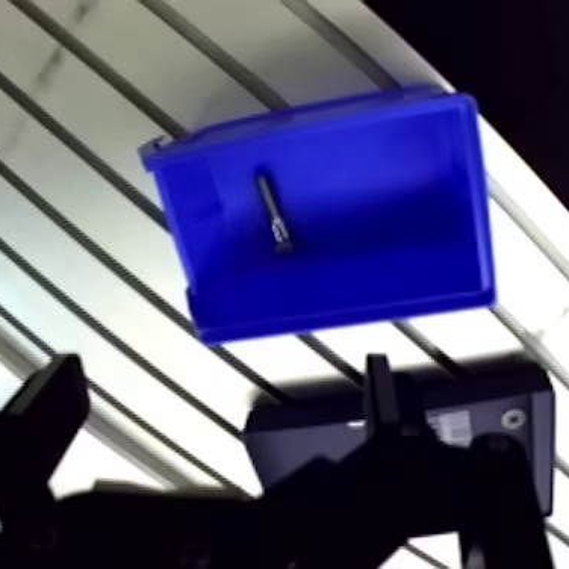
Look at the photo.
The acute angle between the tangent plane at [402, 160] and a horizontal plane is 1°.
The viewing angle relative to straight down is 27°.
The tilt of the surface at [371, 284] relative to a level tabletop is 83°.
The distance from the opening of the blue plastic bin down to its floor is 0.07 meters.
